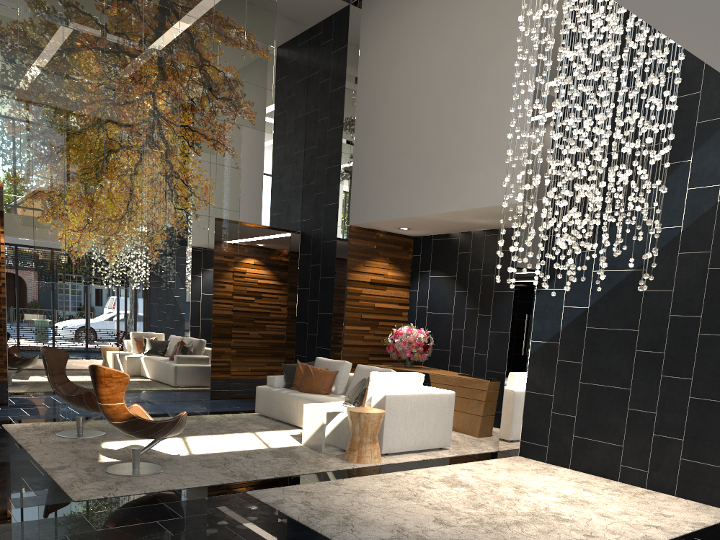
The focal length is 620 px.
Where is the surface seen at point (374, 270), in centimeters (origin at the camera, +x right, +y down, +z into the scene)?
(23, 3, 997)

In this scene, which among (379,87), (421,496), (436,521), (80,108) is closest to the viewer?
(436,521)

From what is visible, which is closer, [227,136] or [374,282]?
[227,136]

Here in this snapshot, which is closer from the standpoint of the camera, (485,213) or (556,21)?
(556,21)

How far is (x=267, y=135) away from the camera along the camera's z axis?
10495 mm

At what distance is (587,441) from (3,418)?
6582 millimetres

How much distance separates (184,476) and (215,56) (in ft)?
19.6

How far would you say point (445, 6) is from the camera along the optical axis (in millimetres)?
8555

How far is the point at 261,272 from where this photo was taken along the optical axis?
13611mm

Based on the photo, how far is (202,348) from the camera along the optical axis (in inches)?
379

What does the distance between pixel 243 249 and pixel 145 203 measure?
5.10 m

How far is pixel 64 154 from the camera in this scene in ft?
25.5

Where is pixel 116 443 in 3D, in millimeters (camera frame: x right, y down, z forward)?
(-2478, 1728, 6098)

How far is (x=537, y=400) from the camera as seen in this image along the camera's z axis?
6643 mm

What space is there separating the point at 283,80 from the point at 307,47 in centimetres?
72

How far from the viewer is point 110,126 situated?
813 cm

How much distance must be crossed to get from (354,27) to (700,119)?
18.6 ft

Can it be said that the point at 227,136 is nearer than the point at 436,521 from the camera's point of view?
No

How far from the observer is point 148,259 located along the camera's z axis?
8.29 meters

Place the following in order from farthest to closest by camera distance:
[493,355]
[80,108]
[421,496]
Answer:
[493,355]
[80,108]
[421,496]

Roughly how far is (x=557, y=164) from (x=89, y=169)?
5.52 metres

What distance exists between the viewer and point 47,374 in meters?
6.37

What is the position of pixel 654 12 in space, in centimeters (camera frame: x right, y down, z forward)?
(128, -108, 302)
